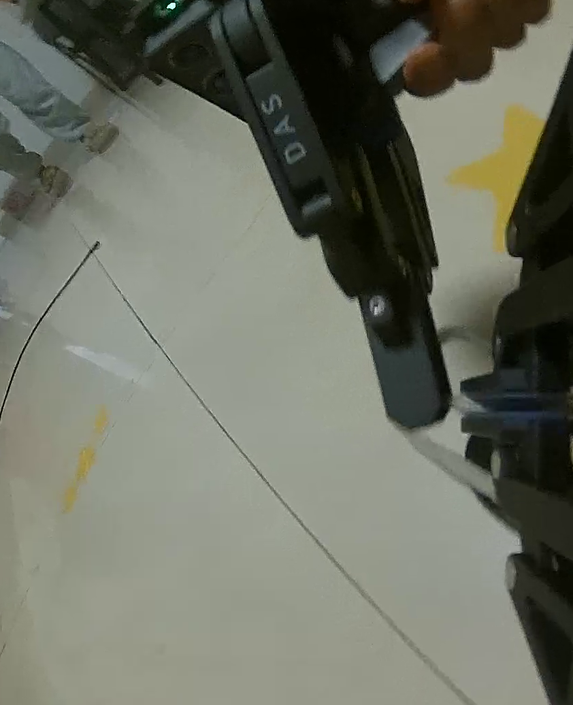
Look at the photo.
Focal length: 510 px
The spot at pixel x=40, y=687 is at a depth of fifty-three centimetres.
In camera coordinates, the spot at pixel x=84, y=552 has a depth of fifty-six centimetres.
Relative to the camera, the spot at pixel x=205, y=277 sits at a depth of sixty-one centimetres.
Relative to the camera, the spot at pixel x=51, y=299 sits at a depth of one hundred twenty-one centimetres.
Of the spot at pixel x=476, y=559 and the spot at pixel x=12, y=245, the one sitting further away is the spot at pixel x=12, y=245.
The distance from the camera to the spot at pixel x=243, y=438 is forty-three centimetres.
